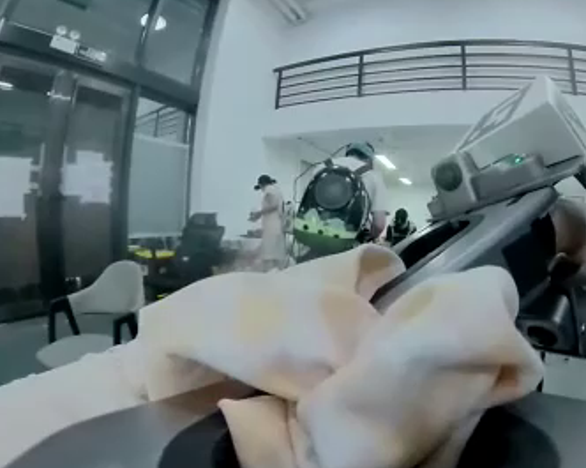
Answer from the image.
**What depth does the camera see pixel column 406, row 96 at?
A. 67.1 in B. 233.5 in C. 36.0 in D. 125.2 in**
D. 125.2 in

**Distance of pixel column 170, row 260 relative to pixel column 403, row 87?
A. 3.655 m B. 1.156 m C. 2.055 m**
A. 3.655 m

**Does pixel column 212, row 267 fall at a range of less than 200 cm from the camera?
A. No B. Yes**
A. No

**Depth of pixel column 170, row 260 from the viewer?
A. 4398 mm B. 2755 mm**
B. 2755 mm

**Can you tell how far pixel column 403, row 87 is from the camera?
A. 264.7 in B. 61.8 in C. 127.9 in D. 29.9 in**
C. 127.9 in

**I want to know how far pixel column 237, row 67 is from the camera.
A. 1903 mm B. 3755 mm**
B. 3755 mm

